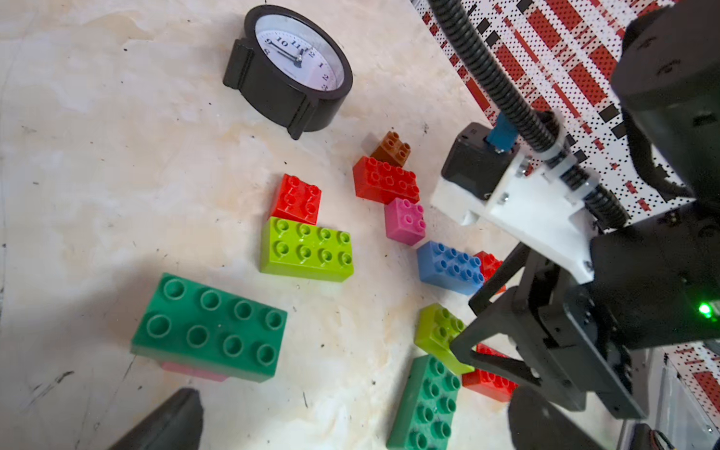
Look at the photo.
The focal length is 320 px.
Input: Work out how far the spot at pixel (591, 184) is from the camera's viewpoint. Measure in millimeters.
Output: 166mm
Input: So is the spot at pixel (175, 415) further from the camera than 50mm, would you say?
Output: yes
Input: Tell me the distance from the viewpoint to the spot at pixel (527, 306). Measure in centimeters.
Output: 17.1cm
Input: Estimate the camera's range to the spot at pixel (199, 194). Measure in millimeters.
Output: 218mm
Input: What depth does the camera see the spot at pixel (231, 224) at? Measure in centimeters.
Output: 22.2cm
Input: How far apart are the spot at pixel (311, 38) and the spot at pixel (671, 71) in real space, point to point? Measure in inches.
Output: 11.3in
